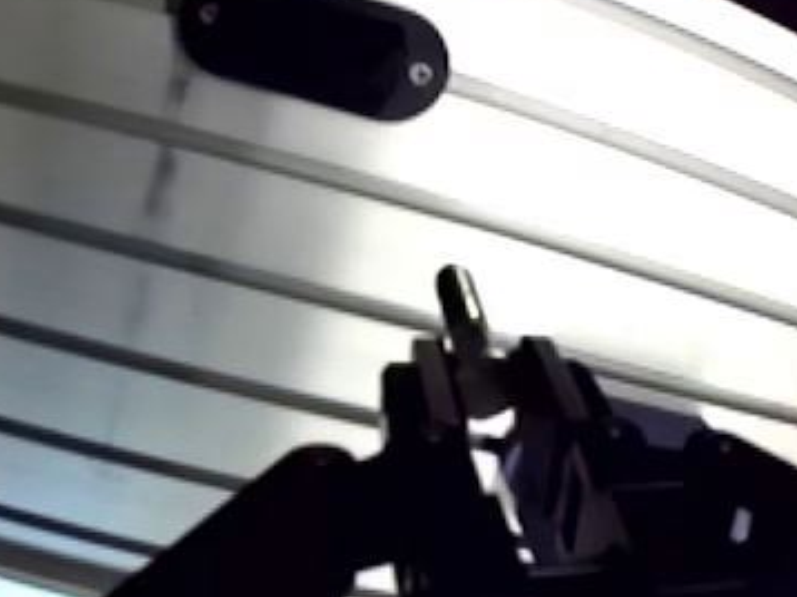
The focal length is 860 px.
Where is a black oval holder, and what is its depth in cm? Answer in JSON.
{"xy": [312, 45], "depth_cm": 30.9}
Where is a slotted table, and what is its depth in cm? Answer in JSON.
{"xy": [686, 150], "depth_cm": 34.1}
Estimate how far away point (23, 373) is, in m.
0.358
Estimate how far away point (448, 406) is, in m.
0.145
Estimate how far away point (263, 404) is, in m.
0.370
